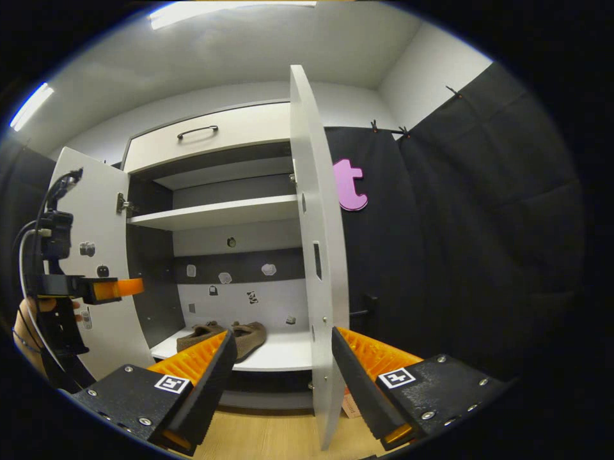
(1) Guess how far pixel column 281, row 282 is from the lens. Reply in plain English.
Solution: The z-distance from the camera to pixel column 281, row 282 is 27.3 inches.
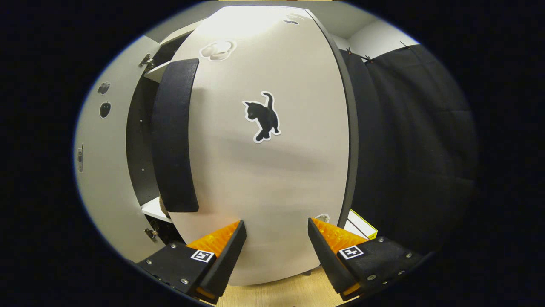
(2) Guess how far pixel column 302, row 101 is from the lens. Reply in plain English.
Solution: The z-distance from the camera to pixel column 302, row 101 is 5.3 inches.
